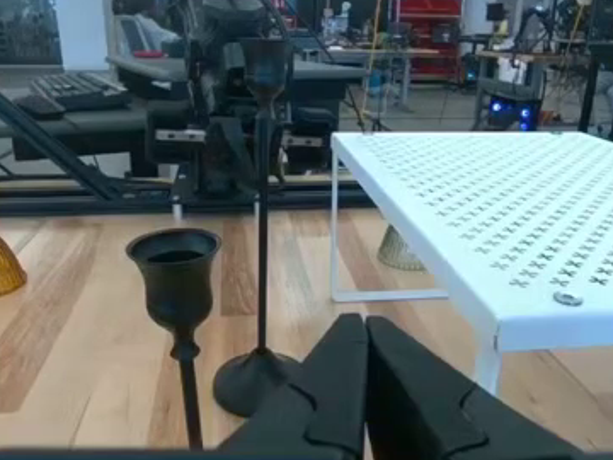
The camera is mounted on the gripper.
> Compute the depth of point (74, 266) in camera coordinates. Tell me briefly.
It's roughly 56.6 cm from the lens.
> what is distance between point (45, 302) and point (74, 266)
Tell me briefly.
Around 7.6 cm, point to point.
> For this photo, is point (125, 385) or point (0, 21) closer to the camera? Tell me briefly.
Going with point (125, 385).
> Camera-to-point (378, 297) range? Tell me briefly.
It's roughly 51.2 cm from the lens.
